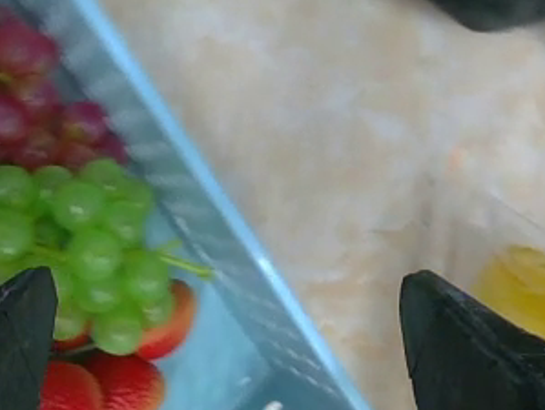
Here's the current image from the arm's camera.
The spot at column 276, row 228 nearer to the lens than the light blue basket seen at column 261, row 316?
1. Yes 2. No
2

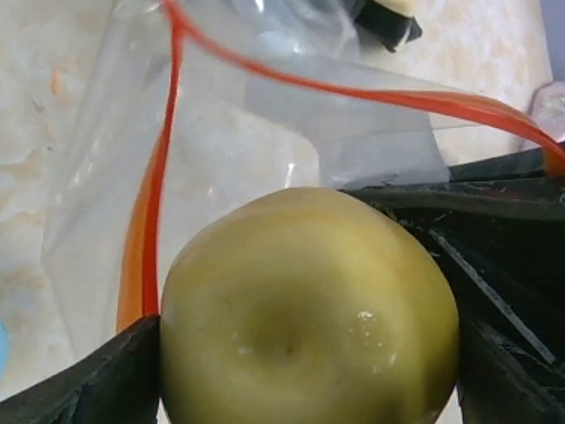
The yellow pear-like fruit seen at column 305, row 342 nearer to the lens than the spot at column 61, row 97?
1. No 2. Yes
2

